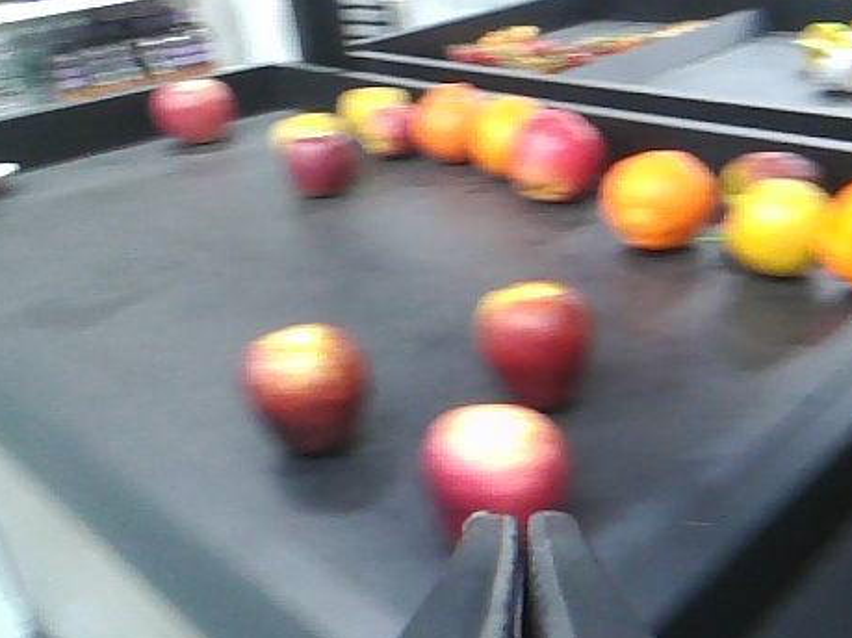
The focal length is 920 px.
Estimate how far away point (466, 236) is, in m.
0.95
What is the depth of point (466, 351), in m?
0.72
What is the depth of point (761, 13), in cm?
176.1
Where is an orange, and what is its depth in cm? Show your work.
Pixel: (658, 195)
Opposite edges: (657, 151), (657, 249)
Span in the image = 249 - 151 = 98 px
True span ~ 9.1 cm
Distance = focal length * true span / span in the image = 920 * 9.1 / 98 = 85.4 cm
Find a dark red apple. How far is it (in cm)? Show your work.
Pixel: (533, 327)
Opposite edges: (477, 345), (589, 345)
Span in the image = 589 - 477 = 112 px
True span ~ 7.4 cm
Distance = focal length * true span / span in the image = 920 * 7.4 / 112 = 60.8 cm
